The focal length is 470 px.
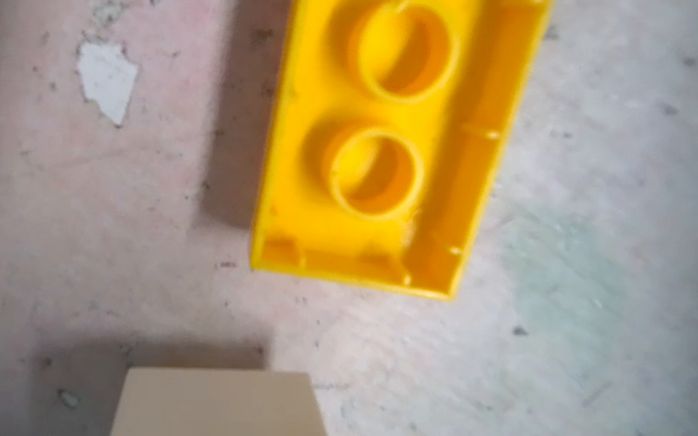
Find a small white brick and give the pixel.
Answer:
(215,427)

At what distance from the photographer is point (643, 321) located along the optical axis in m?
0.10

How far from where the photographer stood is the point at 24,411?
0.267ft

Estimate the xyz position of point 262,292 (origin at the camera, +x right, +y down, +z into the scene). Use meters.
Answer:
(-0.016, 0.013, 0.086)

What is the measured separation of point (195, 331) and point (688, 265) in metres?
0.09

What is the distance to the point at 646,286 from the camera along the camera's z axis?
103mm

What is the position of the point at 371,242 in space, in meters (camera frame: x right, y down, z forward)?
(0.003, 0.004, 0.081)

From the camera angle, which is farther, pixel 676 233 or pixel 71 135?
pixel 676 233

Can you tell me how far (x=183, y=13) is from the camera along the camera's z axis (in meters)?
0.07

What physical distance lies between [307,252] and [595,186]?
0.164ft

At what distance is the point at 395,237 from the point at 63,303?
60mm

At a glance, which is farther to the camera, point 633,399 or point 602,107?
point 633,399

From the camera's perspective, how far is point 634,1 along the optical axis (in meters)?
0.09

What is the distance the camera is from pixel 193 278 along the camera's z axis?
0.08m

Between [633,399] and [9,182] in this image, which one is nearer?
[9,182]

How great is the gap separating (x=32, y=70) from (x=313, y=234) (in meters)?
0.05

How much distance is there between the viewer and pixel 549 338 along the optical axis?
0.10 metres

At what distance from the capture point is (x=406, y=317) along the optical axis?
0.309 ft
